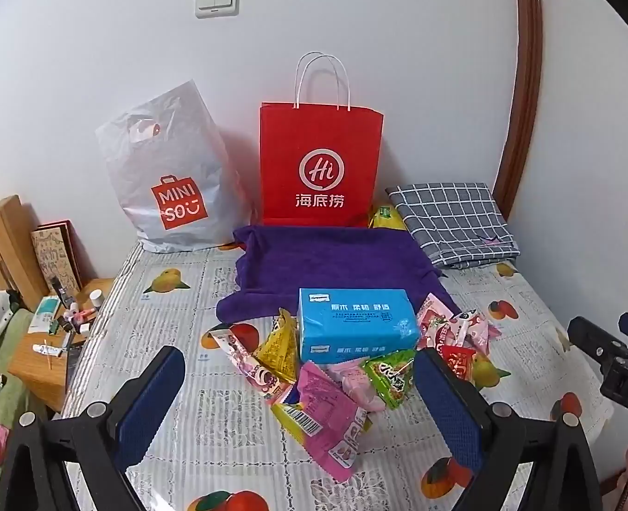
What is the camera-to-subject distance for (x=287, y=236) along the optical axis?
570 millimetres

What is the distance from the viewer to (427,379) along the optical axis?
95 mm

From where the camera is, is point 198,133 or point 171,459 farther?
point 198,133

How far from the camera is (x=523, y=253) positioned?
2.231ft

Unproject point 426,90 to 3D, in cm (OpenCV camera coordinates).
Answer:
(27.3, -39.7, 56.3)

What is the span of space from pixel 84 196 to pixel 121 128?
35.1 cm

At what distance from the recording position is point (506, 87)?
22.14 inches

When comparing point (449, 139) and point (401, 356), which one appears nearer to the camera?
point (401, 356)

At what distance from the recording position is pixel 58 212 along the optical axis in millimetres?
558

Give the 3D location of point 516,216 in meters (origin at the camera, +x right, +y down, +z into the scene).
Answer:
(0.614, -0.123, 0.699)

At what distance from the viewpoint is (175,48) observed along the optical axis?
42.7cm

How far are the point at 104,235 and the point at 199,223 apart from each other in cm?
39.1

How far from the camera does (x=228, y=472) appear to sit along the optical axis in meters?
0.222

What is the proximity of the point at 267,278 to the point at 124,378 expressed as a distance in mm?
283

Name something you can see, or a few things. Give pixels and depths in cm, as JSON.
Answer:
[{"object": "red paper bag", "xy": [321, 165], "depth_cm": 51.4}, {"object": "yellow packet", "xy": [278, 348], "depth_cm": 32.6}, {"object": "purple towel", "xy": [332, 262], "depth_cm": 53.7}, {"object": "blue tissue pack", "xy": [357, 325], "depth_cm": 34.0}, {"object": "white Miniso bag", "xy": [165, 170], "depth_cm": 42.4}, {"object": "pink packet", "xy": [327, 416], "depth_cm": 23.0}]

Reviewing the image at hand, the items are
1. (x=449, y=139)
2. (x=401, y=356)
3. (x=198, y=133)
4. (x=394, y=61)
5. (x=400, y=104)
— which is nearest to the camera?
(x=401, y=356)

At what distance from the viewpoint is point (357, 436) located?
0.761ft

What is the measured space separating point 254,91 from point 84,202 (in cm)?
52.6
